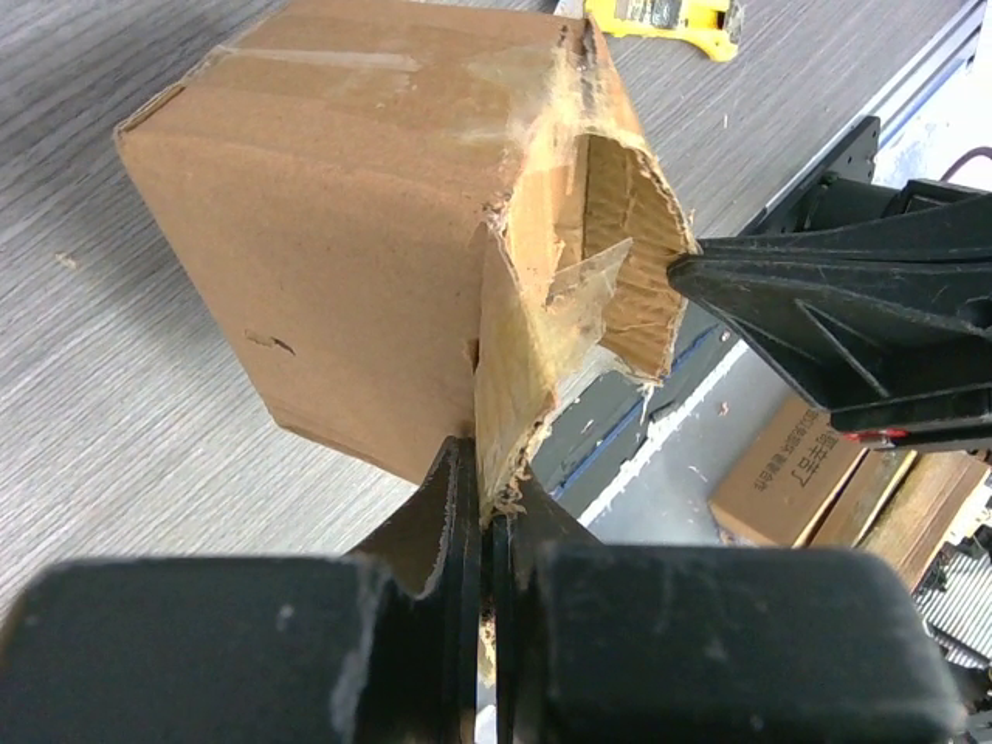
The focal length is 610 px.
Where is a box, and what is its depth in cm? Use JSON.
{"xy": [411, 200], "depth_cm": 10.9}
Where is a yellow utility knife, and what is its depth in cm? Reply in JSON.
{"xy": [707, 24], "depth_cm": 33.1}
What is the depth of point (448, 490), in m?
0.104
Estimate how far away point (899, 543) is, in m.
0.568
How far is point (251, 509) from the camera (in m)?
0.275
